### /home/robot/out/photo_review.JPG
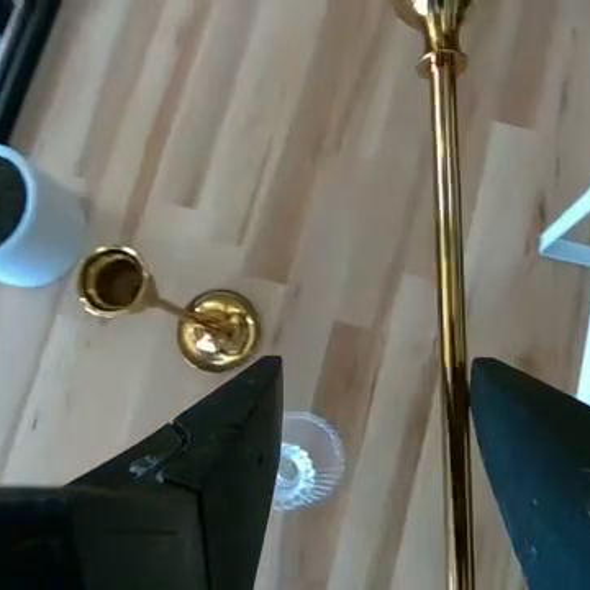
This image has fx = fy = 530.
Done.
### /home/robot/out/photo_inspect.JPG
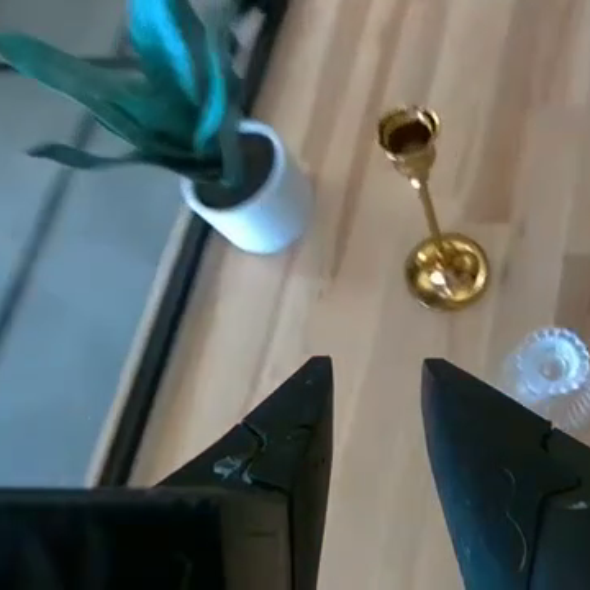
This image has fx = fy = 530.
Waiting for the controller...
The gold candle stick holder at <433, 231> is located 26.9 cm from the end effector's fingertips.
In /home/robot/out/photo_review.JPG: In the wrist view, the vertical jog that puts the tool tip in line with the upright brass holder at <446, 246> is 2.7 cm up.
